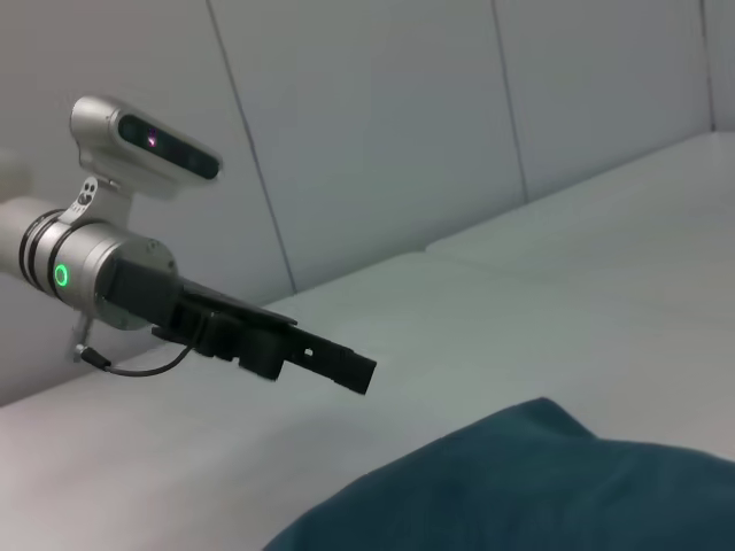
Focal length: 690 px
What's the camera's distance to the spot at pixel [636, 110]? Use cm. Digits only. 112.0
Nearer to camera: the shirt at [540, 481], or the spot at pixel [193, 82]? shirt at [540, 481]
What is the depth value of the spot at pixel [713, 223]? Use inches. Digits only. 30.4
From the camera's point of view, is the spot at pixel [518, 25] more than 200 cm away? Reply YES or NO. NO
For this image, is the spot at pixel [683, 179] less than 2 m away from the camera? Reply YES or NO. YES
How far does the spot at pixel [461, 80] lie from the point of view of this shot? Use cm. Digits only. 98.7
